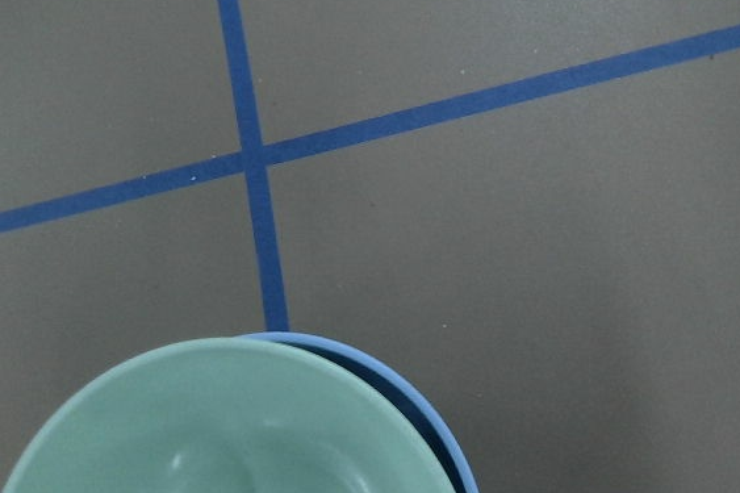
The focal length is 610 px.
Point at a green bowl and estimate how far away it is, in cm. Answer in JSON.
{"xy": [220, 464], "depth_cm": 19.8}
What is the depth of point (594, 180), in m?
0.247
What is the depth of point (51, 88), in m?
0.291
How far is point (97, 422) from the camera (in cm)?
17.5
